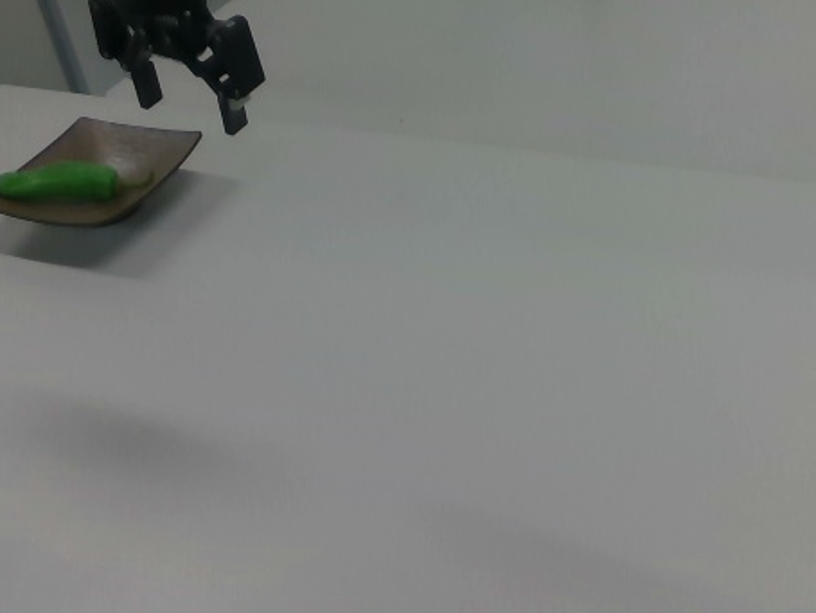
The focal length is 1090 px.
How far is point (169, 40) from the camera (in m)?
0.844
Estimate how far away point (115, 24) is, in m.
0.894
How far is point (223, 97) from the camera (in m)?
0.865
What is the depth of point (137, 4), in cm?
81.2
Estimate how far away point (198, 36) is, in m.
0.840
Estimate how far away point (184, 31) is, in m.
0.843
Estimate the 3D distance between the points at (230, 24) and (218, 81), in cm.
5.2
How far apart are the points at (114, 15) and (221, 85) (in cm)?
11.3
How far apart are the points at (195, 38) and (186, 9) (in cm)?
2.6
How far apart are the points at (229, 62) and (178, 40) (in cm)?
4.6
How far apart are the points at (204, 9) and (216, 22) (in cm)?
1.5
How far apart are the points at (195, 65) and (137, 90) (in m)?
0.095
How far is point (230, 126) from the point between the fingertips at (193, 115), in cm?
5.1
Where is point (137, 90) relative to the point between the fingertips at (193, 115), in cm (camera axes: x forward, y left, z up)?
0.0, 4.7, 2.1
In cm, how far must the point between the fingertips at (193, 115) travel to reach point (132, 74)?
6.0
